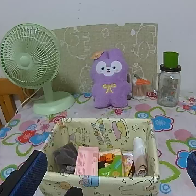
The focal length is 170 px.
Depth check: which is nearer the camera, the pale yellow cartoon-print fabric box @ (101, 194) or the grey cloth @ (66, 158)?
The pale yellow cartoon-print fabric box, by the look of it.
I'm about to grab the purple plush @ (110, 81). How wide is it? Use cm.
It's about 12.3 cm across.
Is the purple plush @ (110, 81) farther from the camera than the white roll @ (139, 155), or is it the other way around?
Probably the purple plush.
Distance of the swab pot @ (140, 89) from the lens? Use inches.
About 24.5 in from the camera.
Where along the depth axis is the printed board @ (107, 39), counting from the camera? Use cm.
Its depth is about 62.6 cm.
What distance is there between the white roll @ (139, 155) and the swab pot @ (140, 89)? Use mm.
Looks like 362 mm.
